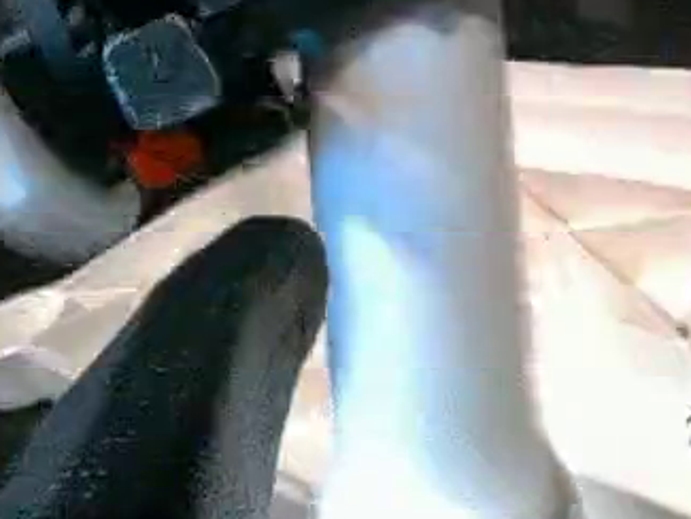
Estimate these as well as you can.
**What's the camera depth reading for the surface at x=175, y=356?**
Relative to the camera, the surface at x=175, y=356 sits at a depth of 7.5 cm.

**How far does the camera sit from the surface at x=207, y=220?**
Relative to the camera, the surface at x=207, y=220 sits at a depth of 54.2 cm.

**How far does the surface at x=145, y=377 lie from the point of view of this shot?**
Measured from the camera, the surface at x=145, y=377 is 7.3 cm away.

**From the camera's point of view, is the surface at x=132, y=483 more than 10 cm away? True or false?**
False.

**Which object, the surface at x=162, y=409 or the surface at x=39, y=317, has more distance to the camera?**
Between the surface at x=162, y=409 and the surface at x=39, y=317, the more distant from the lens is the surface at x=39, y=317.

